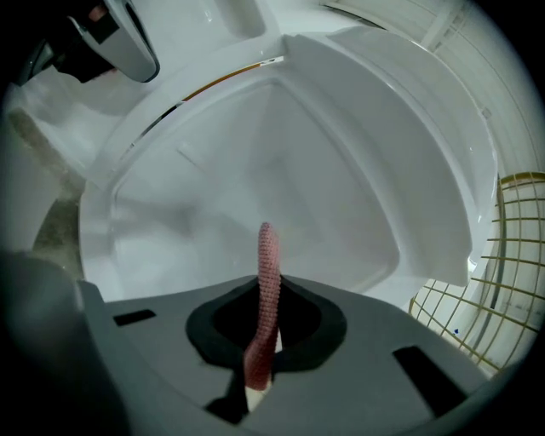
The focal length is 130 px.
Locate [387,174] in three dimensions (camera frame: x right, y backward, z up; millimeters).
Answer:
(88, -77, 31)

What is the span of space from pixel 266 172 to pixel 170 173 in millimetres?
176

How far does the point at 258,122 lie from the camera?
160mm

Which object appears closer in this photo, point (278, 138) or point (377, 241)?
point (377, 241)

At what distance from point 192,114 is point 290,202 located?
20.7cm

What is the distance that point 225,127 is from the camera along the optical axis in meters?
0.15

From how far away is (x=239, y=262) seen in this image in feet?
0.80

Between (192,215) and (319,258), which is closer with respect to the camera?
(319,258)

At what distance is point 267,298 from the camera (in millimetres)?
82

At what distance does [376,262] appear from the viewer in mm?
88

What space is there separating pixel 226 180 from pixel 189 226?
0.14m

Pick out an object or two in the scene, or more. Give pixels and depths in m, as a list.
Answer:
- pink cloth [266,298]: 0.083 m

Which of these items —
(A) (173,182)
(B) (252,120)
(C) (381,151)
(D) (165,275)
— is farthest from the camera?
(D) (165,275)

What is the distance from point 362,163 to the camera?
8.3cm

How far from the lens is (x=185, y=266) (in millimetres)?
243

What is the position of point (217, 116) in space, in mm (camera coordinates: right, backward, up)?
(-67, -127, 119)

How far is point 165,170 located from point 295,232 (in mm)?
243

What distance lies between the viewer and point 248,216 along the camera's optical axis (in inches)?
10.06
